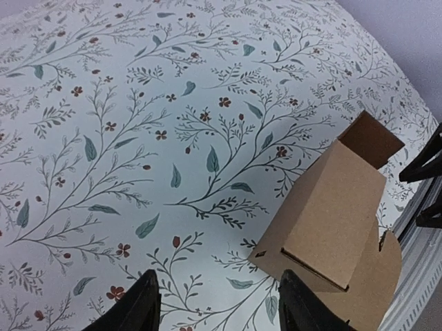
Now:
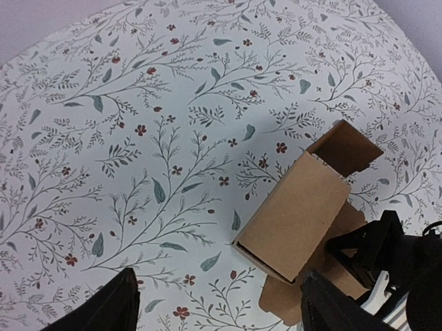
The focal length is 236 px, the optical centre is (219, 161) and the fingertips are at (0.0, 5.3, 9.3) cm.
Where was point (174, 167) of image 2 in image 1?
[108, 124]
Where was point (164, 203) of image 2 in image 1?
[94, 161]
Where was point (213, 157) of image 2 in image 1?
[150, 112]
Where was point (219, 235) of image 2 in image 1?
[156, 194]
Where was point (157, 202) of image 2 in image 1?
[88, 160]
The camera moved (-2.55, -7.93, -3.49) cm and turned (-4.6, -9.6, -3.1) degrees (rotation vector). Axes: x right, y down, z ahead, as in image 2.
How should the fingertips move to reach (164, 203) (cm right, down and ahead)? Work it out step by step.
In image 1: (94, 161)
Lens distortion: noticeable, but triangulation still works here
Corrected for the turn = (94, 161) rotated by (4.6, 9.6, 3.1) degrees = (141, 137)
Disparity in y = 137 - 203 = -66 px
Pixels from centre = 137 - 161 = -24 px
Depth = (focal length × move down - pixels from centre × move ahead) / disparity = (236 × (-7.93) - (-24) × (-3.49)) / (-66) = (-1871.48 - 83.76) / (-66) = -1955.24 / (-66) = 29.6 cm
Right of the camera ≈ -7.1 cm
Down from the camera ≈ 5.4 cm
From the fingertips = (right, down, depth) - fingertips = (-7.1, 5.4, 29.6) - (0.0, 5.3, 9.3) = (-7.1, 0.1, 20.3) cm
Between the fingers? no
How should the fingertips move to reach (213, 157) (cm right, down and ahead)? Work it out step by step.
In image 1: (150, 112)
Lens distortion: small
Corrected for the turn = (150, 112) rotated by (4.6, 9.6, 3.1) degrees = (194, 91)
Disparity in y = 91 - 157 = -66 px
Pixels from centre = 91 - 161 = -70 px
Depth = (focal length × move down - pixels from centre × move ahead) / disparity = (236 × (-7.93) - (-70) × (-3.49)) / (-66) = (-1871.48 - 244.3) / (-66) = -2115.78 / (-66) = 32.1 cm
Right of the camera = (x - centre x) × depth / focal length = (213 - 219) × 32.1 / 236 = -0.8 cm
Down from the camera = (y - centre y) × depth / focal length = (157 - 161) × 32.1 / 236 = -0.5 cm
From the fingertips = (right, down, depth) - fingertips = (-0.8, -0.5, 32.1) - (0.0, 5.3, 9.3) = (-0.8, -5.8, 22.8) cm
Between the fingers? no
